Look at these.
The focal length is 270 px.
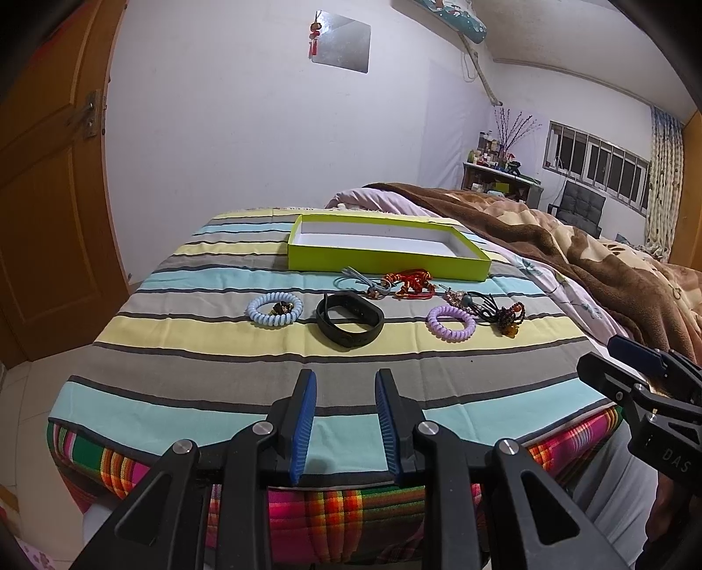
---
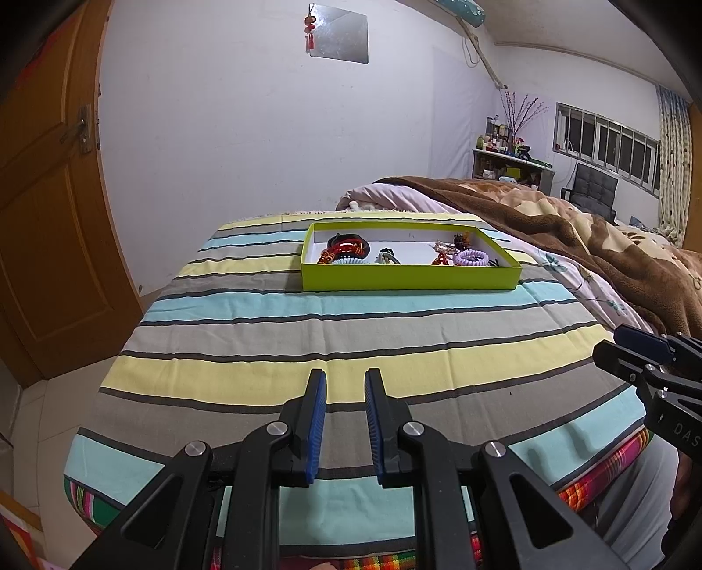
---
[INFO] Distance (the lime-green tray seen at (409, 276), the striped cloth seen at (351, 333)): 10 centimetres
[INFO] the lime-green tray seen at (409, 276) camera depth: 29 centimetres
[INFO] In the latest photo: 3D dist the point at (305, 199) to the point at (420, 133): 102 centimetres
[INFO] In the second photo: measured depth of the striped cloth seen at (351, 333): 25 centimetres
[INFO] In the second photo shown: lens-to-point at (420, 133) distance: 161 centimetres
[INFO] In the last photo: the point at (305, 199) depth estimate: 141 centimetres
